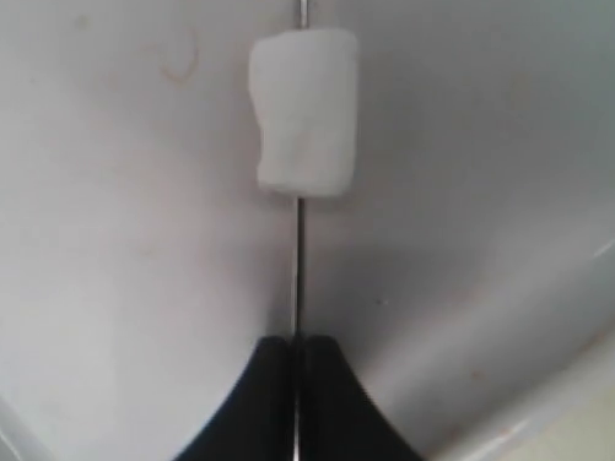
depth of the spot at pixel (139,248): 4.3 in
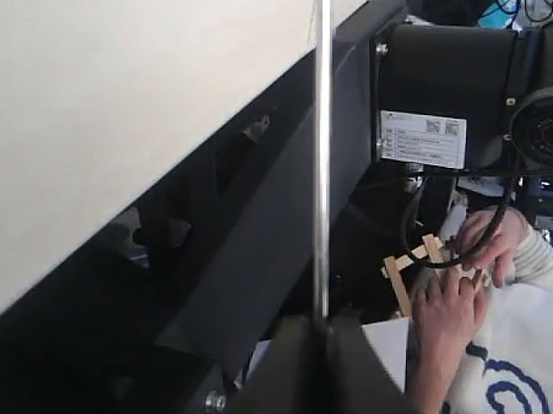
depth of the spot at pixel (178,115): 9.6 in
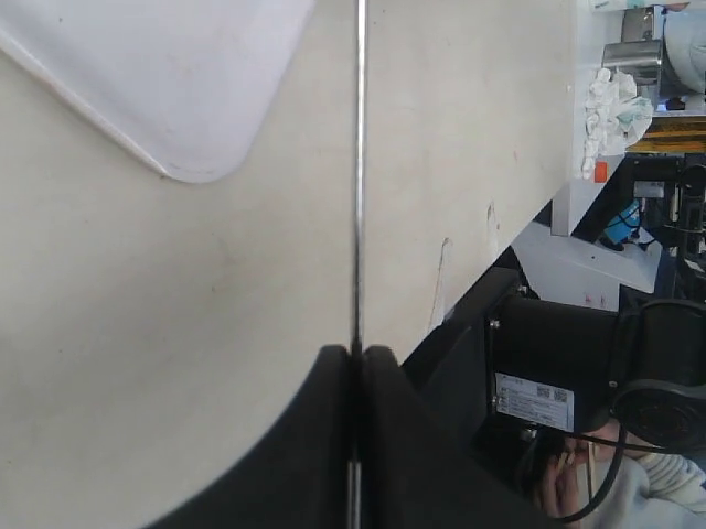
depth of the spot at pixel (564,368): 16.1 in
